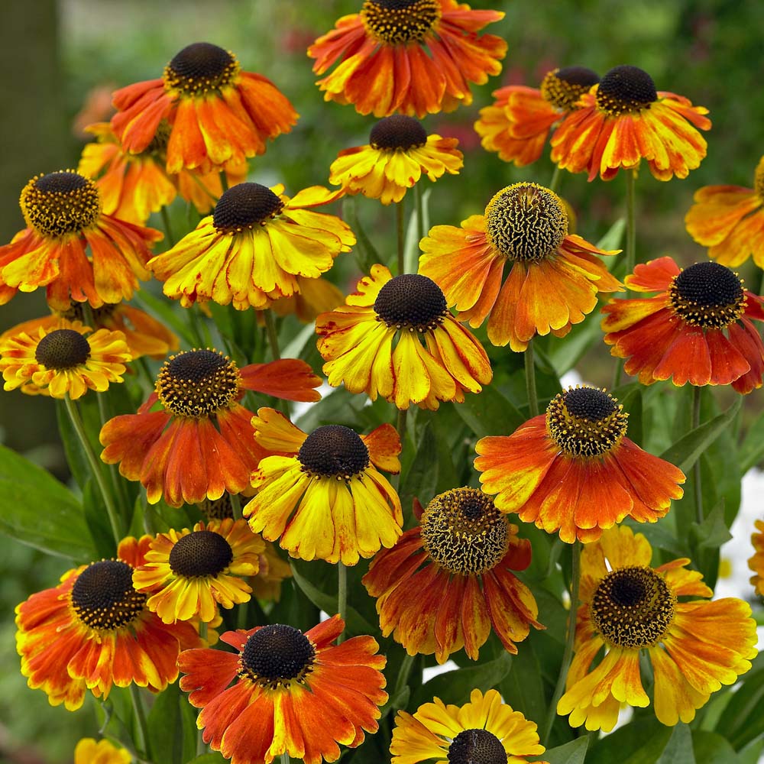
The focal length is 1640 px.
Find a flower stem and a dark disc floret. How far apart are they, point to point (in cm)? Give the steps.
Flower stem: pixel (568, 642), depth ≈ 43.1 cm
Dark disc floret: pixel (276, 656), depth ≈ 40.3 cm
Gap across the image ≈ 7.5 cm
Depth gap = 43.1 - 40.3 = 2.8 cm
Total distance = sqrt(gap across the image^2 + depth gap^2) = sqrt(7.5^2 + 2.8^2) = 8.0 cm
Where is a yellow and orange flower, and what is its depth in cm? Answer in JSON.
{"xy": [199, 425], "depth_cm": 45.0}
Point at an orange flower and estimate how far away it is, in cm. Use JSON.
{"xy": [577, 469], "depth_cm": 41.5}
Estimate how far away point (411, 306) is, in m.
0.424
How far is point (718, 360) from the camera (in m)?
0.435
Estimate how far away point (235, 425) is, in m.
0.451
